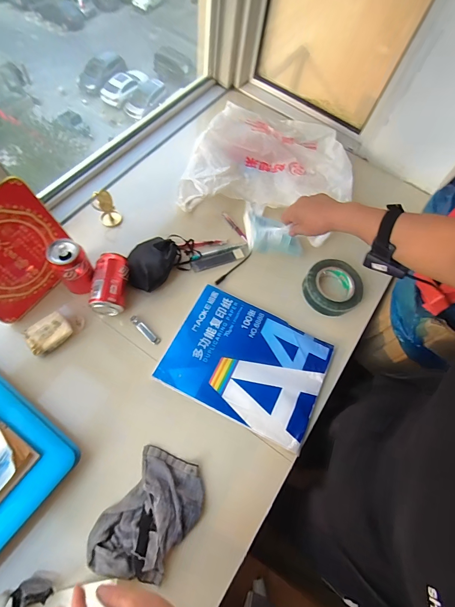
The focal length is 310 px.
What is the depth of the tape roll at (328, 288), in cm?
69.6
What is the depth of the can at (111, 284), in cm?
63.0
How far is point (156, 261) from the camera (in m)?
0.649
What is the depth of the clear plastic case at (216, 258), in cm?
71.7
